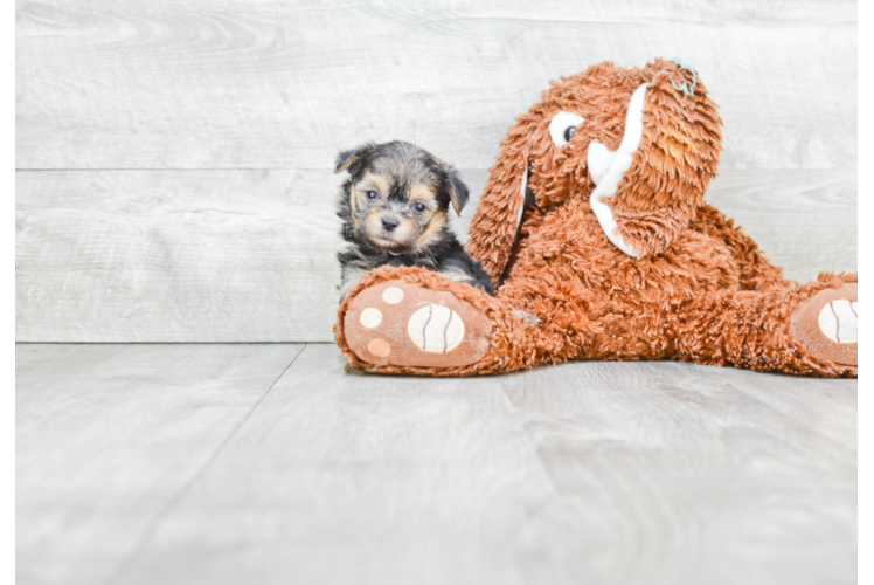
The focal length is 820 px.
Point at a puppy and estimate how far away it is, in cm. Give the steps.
Position in the image: (401, 214)
Endpoints: (346, 151), (490, 294)
Size in pixels = √((490 − 346)² + (294 − 151)²) = 203 px
Real size ≈ 22.1 cm
Distance = focal length × real size / size in pixels = 820 × 22.1 / 203 = 89.3 cm
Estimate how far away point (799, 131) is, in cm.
109.9
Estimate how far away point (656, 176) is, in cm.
89.4
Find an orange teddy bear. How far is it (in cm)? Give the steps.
Position in the image: (605, 253)
Endpoints: (346, 298), (854, 274)
Size in pixels = √((854 − 346)² + (298 − 274)²) = 509 px
Real size ≈ 56.6 cm
Distance = focal length × real size / size in pixels = 820 × 56.6 / 509 = 91.2 cm
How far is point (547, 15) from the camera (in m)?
1.077
